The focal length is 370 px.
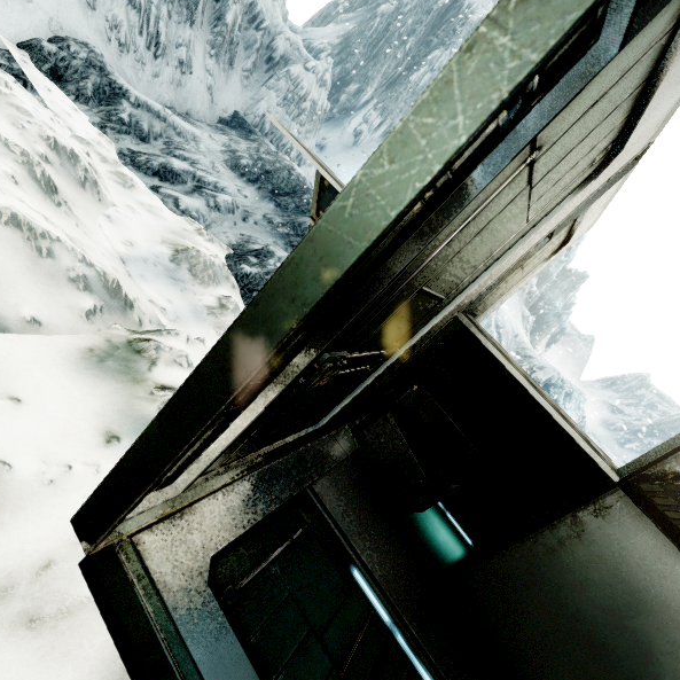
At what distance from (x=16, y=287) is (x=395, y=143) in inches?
208

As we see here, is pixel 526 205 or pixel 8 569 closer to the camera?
pixel 526 205

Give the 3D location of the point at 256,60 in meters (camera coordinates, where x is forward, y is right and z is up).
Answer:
(19.73, -4.45, 14.79)

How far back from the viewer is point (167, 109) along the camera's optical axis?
45.9 feet

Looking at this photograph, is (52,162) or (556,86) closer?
(556,86)

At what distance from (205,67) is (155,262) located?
14.5m

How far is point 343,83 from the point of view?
1295 inches

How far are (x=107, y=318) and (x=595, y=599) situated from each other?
6.10 metres

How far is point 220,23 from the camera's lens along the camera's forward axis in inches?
657

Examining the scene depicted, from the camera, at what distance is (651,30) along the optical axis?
920 millimetres

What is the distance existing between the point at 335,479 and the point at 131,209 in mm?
8630

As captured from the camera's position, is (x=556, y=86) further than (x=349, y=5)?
No

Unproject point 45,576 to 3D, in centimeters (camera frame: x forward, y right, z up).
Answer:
(256, -212, -170)

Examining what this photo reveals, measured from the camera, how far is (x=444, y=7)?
3373 centimetres

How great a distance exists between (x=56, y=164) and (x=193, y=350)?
188 inches

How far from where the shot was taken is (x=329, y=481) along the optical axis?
2.51m

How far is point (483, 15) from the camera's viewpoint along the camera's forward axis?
1313 inches

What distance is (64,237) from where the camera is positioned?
17.7ft

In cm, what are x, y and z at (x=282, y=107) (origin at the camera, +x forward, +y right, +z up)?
(2027, -314, 1266)

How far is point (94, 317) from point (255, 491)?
4.41 m

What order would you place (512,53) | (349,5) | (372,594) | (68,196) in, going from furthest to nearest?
(349,5) → (68,196) → (372,594) → (512,53)

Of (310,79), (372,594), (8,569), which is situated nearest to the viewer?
(372,594)

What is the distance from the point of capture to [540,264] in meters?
3.49
